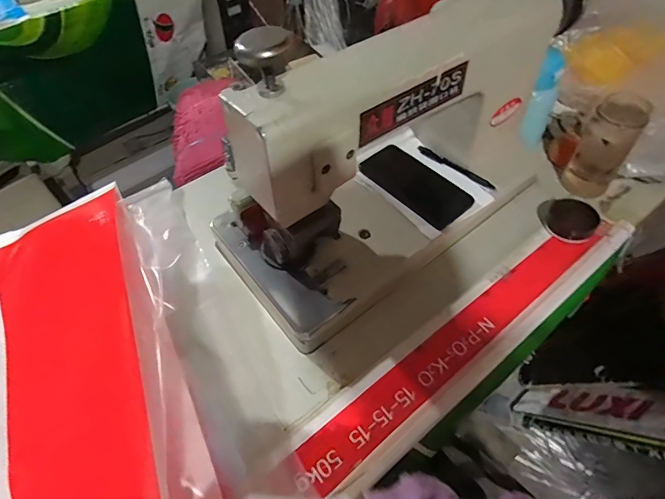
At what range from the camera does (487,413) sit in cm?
115.8

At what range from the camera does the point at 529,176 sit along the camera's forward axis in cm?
70.5

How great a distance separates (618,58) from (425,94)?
1.533ft

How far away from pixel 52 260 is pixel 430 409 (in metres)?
0.49

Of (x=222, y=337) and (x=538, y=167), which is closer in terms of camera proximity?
(x=222, y=337)

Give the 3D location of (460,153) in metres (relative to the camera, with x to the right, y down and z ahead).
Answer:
(0.192, -0.148, 0.655)

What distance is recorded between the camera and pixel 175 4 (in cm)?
141.0

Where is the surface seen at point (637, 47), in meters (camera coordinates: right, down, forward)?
(0.479, -0.320, 0.686)

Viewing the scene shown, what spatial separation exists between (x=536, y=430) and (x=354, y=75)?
1055mm

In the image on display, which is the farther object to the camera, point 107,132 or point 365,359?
point 107,132

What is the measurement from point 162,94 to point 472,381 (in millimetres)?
1624

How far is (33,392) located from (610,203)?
2.664 ft

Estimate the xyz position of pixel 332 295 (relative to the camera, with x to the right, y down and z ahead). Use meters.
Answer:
(-0.002, 0.056, 0.550)

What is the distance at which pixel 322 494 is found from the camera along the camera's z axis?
0.46m

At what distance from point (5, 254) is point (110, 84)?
119.9 centimetres

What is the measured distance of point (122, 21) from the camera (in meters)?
1.33

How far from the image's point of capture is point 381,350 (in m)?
0.55

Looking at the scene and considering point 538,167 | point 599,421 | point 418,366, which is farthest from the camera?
point 599,421

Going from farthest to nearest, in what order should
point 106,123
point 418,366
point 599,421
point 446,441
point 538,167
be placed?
point 106,123, point 599,421, point 538,167, point 446,441, point 418,366

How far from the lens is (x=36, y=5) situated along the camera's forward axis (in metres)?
1.17

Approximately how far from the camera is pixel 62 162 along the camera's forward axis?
1579mm

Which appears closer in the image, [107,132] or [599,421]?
[599,421]

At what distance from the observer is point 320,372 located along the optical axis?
537mm
